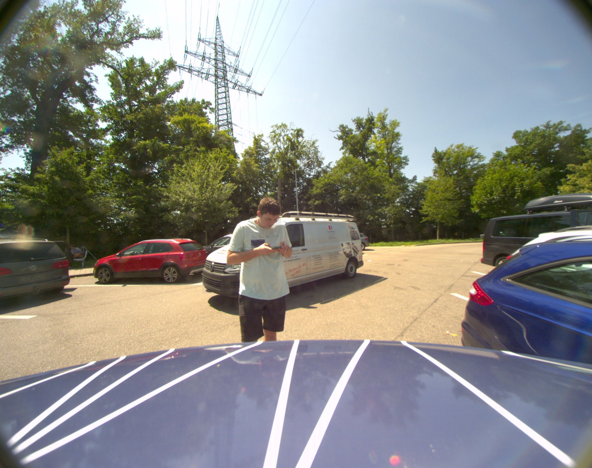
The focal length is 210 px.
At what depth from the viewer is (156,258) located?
6.92m

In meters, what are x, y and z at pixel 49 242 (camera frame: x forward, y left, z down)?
(16.21, 19.33, 0.46)

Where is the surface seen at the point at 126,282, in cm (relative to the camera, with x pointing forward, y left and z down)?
(700, 575, 155)

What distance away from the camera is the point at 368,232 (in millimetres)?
29785

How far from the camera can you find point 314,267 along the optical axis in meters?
5.41

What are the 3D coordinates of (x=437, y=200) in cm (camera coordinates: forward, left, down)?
(2723, -1832, -464)

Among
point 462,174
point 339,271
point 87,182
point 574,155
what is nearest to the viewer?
point 339,271

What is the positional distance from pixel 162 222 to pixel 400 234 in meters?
34.2

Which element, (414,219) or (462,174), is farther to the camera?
(462,174)

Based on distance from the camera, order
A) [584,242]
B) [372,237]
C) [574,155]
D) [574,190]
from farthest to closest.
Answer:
[574,155] → [372,237] → [574,190] → [584,242]

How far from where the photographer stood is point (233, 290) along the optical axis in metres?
1.88

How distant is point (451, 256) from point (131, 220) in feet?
83.5

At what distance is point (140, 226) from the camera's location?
1955cm

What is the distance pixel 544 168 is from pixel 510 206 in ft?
120

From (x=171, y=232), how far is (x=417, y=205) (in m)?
35.2

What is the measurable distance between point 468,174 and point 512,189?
1587 cm

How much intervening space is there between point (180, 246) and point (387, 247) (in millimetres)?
18287

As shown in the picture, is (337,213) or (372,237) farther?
(372,237)

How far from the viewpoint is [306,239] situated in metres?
5.40

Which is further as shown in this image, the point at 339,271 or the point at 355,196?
the point at 355,196

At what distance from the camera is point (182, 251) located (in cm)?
716

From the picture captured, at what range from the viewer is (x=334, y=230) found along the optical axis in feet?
20.8

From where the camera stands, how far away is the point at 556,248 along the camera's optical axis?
331 cm
